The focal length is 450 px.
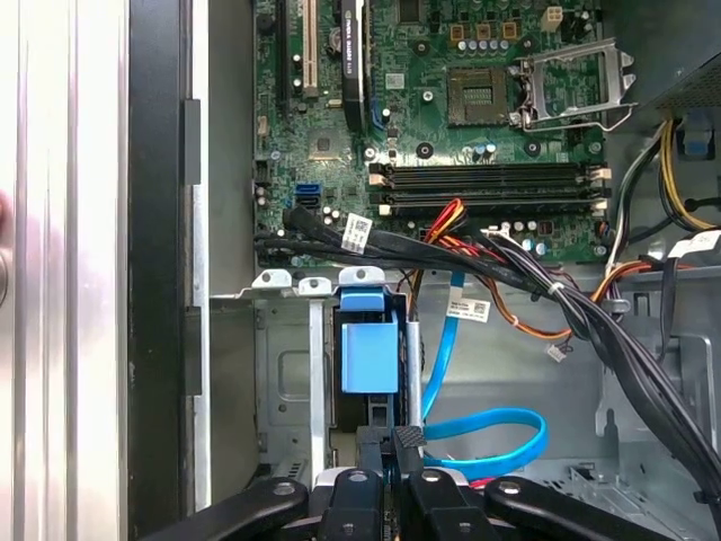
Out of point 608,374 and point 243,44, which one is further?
point 243,44

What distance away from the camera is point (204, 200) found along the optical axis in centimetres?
16.4

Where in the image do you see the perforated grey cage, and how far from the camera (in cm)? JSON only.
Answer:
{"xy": [287, 384], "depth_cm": 32.2}

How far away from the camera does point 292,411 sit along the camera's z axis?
0.32 m

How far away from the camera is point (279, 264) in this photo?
12.31 inches

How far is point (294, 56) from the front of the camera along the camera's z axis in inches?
12.19

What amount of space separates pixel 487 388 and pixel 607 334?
113 mm

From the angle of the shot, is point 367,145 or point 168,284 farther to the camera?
point 367,145

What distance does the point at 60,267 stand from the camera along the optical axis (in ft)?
1.11

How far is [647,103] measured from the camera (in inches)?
10.78

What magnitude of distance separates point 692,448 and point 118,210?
37.9 cm

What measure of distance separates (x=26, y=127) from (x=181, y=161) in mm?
274

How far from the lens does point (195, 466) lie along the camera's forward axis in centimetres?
15.8

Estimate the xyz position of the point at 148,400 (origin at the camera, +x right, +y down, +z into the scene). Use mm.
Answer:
(-73, 43, 154)

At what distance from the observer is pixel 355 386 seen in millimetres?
167

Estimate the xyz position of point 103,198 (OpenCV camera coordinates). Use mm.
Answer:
(-195, -58, 339)

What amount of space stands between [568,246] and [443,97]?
0.447ft

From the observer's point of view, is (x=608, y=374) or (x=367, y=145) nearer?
(x=608, y=374)
